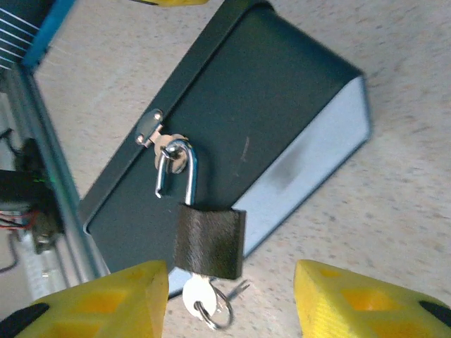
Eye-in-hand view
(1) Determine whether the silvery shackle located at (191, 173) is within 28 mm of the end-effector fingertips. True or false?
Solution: false
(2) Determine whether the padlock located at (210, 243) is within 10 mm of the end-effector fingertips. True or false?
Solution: false
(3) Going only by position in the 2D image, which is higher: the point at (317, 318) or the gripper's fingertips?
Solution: the gripper's fingertips
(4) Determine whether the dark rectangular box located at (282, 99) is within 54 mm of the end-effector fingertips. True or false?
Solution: false
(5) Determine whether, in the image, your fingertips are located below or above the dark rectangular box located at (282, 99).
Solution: below
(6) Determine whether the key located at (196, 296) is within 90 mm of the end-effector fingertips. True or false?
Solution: true
